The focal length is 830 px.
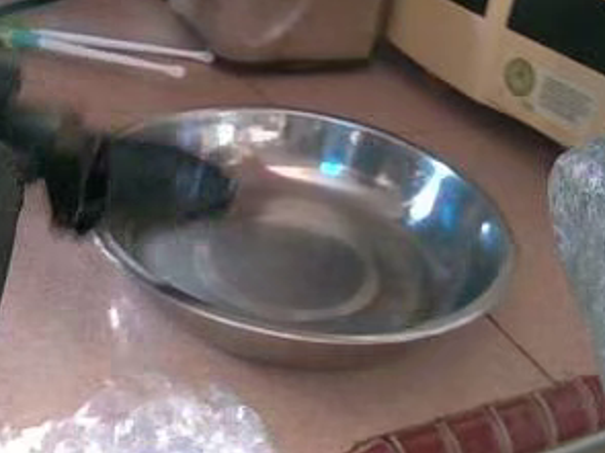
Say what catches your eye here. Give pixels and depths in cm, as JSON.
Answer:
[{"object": "bowl", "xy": [304, 228], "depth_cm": 35.8}]

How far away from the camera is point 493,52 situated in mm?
433

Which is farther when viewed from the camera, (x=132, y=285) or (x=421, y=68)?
(x=421, y=68)

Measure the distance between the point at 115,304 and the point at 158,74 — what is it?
0.212 m

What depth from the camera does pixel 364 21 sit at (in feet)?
1.607

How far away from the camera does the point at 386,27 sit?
512mm

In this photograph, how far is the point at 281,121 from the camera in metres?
0.375

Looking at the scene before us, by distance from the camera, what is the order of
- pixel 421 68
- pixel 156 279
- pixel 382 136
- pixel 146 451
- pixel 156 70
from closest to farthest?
1. pixel 146 451
2. pixel 156 279
3. pixel 382 136
4. pixel 156 70
5. pixel 421 68

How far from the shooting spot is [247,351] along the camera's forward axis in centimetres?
28.3

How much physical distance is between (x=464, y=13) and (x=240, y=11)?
4.95 inches

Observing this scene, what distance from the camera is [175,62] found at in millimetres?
491

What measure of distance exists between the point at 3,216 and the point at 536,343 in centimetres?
26.6

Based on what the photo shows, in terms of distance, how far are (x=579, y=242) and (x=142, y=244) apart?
24.3 cm

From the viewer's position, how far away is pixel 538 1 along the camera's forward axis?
0.403 metres

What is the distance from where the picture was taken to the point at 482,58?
44.1cm

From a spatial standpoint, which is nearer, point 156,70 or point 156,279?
point 156,279

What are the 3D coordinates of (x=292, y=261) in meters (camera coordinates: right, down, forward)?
(-0.004, 0.013, 0.338)

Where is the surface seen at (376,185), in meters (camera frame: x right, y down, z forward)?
(0.033, -0.019, 0.368)
